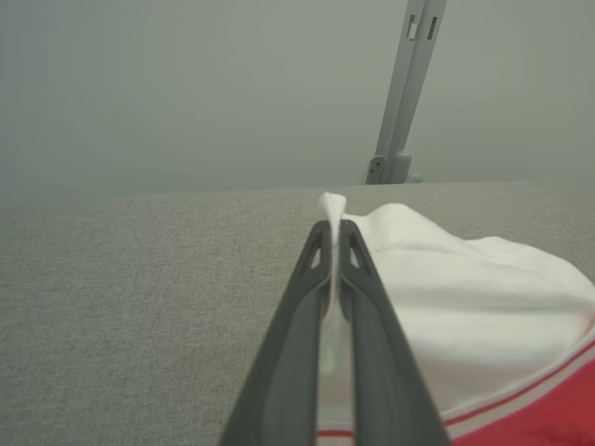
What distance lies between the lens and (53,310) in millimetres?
191

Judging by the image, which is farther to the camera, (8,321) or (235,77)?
(235,77)

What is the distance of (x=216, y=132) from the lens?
0.515m

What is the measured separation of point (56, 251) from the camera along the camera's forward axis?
0.226 m

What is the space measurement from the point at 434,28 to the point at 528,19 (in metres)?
0.167

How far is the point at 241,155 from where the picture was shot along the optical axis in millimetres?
546

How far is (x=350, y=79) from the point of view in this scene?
1.558 feet

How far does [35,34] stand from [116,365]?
0.434 metres

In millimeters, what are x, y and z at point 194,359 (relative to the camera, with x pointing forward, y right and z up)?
(170, -55, -74)

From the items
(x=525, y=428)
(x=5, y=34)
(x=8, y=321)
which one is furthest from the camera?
(x=5, y=34)

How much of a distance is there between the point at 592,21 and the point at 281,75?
0.542 meters

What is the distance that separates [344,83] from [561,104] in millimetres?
457

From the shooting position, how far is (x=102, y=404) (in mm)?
153

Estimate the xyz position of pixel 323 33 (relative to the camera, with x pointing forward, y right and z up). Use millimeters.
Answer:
(433, 39, 280)

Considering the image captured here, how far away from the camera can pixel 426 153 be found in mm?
588

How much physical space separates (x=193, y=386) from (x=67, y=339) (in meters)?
0.079

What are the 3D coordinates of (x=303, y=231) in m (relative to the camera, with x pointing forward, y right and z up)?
(0.249, 0.006, -0.007)

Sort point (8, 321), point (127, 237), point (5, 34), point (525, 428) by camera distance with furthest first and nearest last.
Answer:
point (5, 34)
point (127, 237)
point (8, 321)
point (525, 428)

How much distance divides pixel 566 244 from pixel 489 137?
0.416 m

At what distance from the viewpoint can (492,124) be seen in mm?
559

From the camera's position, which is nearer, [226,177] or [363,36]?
[363,36]

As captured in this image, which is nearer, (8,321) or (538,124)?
(8,321)

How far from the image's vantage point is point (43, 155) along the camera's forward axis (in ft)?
1.602
